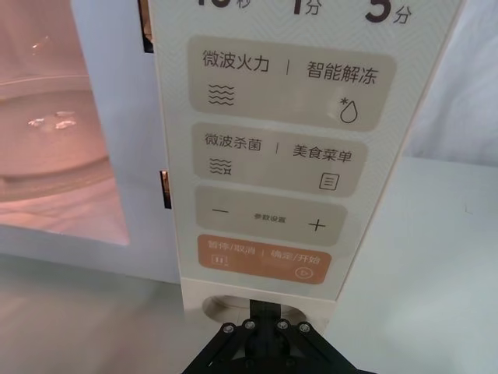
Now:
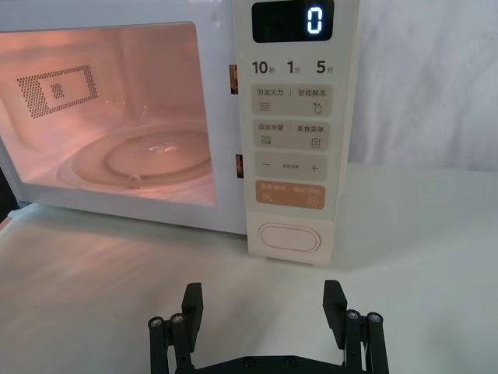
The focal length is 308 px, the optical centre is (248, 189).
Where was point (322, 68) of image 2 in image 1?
[383, 10]
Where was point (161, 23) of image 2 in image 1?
out of view
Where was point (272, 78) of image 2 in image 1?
[244, 23]
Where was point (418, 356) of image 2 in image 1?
out of view
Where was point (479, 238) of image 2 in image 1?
[493, 271]
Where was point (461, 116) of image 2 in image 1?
[453, 94]
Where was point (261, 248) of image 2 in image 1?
[206, 321]
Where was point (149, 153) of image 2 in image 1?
[27, 130]
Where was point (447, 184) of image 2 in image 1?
[439, 183]
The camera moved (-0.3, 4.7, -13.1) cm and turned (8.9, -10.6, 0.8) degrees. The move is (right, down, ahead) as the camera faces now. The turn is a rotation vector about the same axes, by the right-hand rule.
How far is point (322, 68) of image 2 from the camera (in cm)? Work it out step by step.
In image 1: (383, 10)
Lens distortion: small
Corrected for the turn = (383, 10) rotated by (-8.9, 10.6, -0.8) degrees = (441, 53)
Parallax in x = 441 - 322 = 119 px
Pixels from centre = 441 - 248 = 193 px
Depth = (focal length * move right - pixels from centre * move ahead) / parallax = (308 * (-0.3) - 193 * (-13.1)) / 119 = (-92.4 - (-2528.3)) / 119 = 2435.9 / 119 = 20.5 cm
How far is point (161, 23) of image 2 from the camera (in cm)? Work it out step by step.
In image 1: out of view, so can't triangulate
Estimated depth ≈ 22.0 cm
